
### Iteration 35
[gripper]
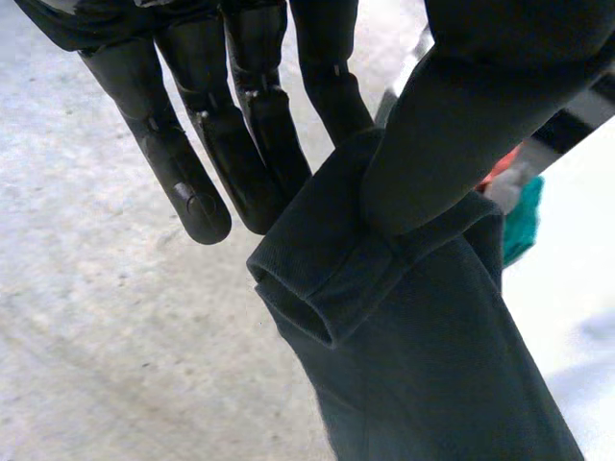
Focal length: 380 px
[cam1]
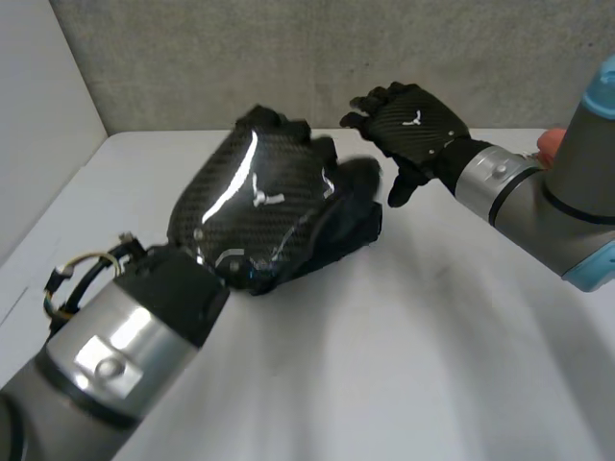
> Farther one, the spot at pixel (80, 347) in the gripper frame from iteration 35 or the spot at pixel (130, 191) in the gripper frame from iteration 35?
the spot at pixel (130, 191) in the gripper frame from iteration 35

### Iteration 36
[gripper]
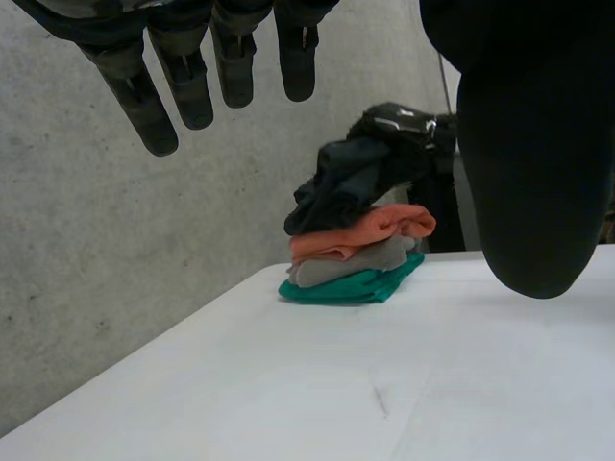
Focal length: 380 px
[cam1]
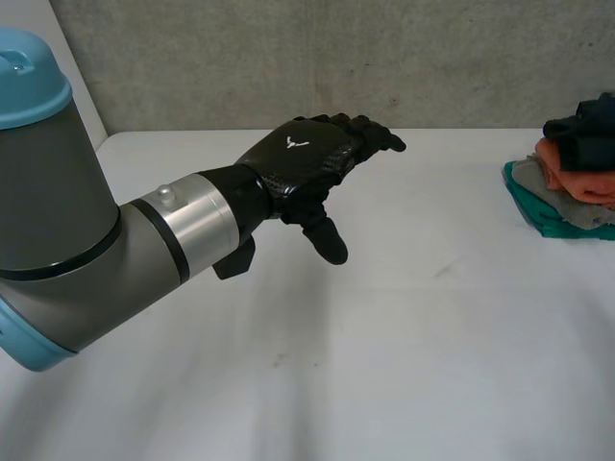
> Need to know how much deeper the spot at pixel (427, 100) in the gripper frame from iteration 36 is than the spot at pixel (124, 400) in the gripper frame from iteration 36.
1.688 m
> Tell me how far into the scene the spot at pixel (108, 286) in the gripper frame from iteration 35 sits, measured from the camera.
0.733 m
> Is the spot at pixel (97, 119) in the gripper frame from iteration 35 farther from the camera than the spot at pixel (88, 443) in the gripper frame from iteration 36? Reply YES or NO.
YES
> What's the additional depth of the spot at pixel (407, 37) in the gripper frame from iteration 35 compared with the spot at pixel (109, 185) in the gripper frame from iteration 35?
1.054 m
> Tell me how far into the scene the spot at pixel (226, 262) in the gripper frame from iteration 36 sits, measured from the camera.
0.898 m
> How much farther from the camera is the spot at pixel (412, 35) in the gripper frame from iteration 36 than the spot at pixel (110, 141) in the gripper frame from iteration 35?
1.181 m
